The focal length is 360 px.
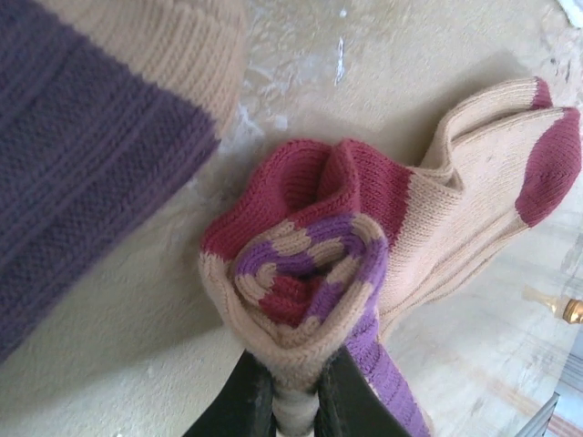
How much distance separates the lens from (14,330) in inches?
2.34

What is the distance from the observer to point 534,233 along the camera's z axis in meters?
0.249

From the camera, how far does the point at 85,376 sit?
3.20 inches

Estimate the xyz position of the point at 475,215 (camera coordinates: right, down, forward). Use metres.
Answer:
(0.081, 0.000, 0.152)

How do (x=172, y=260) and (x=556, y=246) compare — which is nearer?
(x=172, y=260)

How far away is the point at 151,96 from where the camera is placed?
5.4 cm

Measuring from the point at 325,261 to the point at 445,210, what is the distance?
1.94 inches

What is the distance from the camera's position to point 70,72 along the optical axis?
50mm

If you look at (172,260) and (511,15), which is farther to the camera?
(511,15)

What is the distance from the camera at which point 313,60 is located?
0.095 metres

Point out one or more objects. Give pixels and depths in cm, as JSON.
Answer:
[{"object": "beige sock", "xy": [455, 201], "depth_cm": 10.9}]

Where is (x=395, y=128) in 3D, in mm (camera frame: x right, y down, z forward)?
(38, -30, 123)

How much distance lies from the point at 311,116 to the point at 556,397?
680 millimetres

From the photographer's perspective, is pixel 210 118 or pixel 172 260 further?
pixel 172 260

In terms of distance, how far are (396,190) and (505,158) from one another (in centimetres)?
7.5

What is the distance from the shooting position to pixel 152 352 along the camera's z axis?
0.297 ft

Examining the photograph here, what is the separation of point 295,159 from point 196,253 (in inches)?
1.37

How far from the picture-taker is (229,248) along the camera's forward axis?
0.083 m
